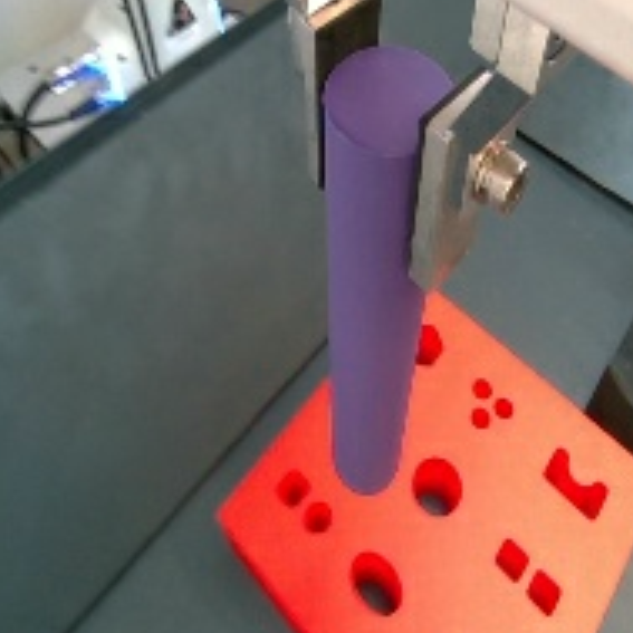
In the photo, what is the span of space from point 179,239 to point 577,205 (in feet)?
1.402

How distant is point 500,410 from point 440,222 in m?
0.329

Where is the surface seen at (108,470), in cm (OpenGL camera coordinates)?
(-15.6, -8.7, -40.6)

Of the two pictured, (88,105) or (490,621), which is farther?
(88,105)

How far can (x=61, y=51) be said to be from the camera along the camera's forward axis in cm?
76.3

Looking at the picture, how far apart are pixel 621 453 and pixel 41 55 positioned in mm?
815

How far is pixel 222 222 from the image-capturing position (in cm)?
44.8

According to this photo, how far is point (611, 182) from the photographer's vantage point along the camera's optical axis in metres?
0.561

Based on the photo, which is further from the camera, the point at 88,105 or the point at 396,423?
the point at 88,105

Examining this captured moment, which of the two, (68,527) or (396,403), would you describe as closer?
(396,403)

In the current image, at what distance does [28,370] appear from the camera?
38.0 cm

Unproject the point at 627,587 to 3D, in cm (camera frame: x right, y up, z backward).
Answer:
(23.6, -15.4, -38.0)

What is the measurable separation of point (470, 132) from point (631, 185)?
0.551 m

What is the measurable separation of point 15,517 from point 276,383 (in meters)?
0.207

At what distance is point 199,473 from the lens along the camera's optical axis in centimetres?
44.0

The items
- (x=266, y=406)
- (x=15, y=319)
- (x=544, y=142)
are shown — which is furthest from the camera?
(x=544, y=142)

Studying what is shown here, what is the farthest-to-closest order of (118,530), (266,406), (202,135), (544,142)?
1. (544,142)
2. (266,406)
3. (202,135)
4. (118,530)

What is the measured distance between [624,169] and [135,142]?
0.500 meters

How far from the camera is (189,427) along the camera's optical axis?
0.435 m

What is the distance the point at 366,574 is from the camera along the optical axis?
38.4cm

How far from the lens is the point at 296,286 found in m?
0.481

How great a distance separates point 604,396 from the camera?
40.1 cm

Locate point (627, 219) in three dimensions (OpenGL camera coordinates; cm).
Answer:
(34.3, 8.0, -55.2)
